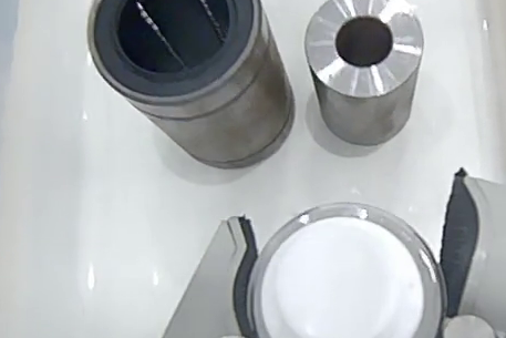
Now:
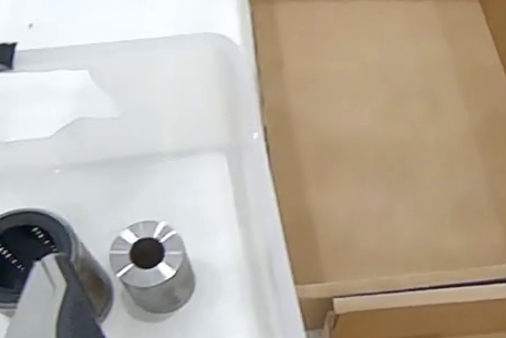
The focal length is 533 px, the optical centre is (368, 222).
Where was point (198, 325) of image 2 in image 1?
[414, 171]
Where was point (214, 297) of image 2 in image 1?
[439, 132]
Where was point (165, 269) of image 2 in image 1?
[387, 75]
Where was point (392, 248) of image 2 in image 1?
out of view
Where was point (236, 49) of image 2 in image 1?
out of view
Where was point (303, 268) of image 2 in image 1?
out of view
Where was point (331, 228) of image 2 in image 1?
out of view
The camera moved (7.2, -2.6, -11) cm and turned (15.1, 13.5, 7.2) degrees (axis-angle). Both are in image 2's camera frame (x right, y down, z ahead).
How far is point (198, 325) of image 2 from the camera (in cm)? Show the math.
Match in image 1: (414, 171)
Lens distortion: small
Without the rotation = (414, 171) rotated by (-15.1, -13.5, -7.2) degrees = (289, 316)
Parallax in x = 289 - 198 = 91 px
Pixels from centre = 289 - 368 = -79 px
Depth = (focal length * move right - pixels from centre * move ahead) / parallax = (533 * 7.2 - (-79) * (-11)) / 91 = (3837.6 - 869) / 91 = 2968.6 / 91 = 32.6 cm
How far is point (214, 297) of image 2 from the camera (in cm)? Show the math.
Match in image 1: (439, 132)
Lens distortion: small
Without the rotation = (439, 132) rotated by (-15.1, -13.5, -7.2) degrees = (309, 274)
Parallax in x = 309 - 214 = 95 px
Pixels from centre = 309 - 368 = -59 px
Depth = (focal length * move right - pixels from centre * move ahead) / parallax = (533 * 7.2 - (-59) * (-11)) / 95 = (3837.6 - 649) / 95 = 3188.6 / 95 = 33.6 cm
